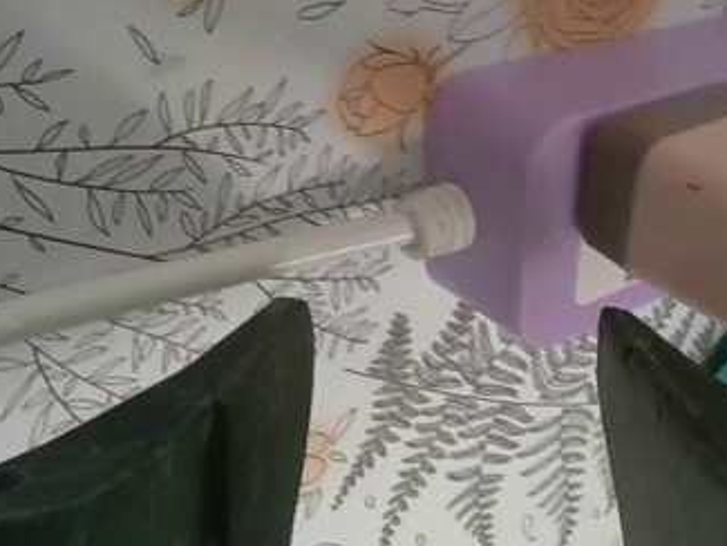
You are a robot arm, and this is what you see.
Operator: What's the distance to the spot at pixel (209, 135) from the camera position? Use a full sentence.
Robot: The spot at pixel (209, 135) sits 14.9 centimetres from the camera.
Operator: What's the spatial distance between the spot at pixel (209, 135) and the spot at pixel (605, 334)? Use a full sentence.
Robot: The vector from the spot at pixel (209, 135) to the spot at pixel (605, 334) has a length of 7.3 centimetres.
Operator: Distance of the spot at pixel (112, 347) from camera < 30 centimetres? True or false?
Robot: True
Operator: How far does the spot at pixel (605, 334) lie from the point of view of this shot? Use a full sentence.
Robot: The spot at pixel (605, 334) appears at a camera distance of 13.9 centimetres.
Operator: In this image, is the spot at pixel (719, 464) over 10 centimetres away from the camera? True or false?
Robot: False
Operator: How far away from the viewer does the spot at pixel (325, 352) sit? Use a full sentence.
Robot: The depth of the spot at pixel (325, 352) is 18.4 centimetres.
